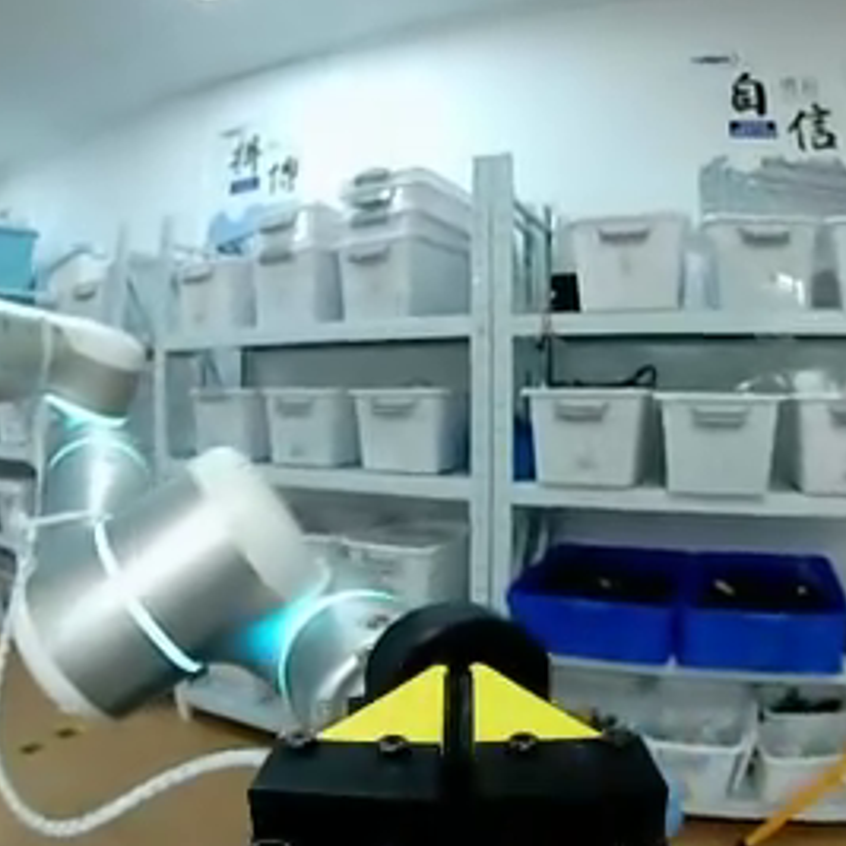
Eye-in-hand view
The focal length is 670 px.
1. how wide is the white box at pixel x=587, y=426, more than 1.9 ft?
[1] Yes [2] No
2
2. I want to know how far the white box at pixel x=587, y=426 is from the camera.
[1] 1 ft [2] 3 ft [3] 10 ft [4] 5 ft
4
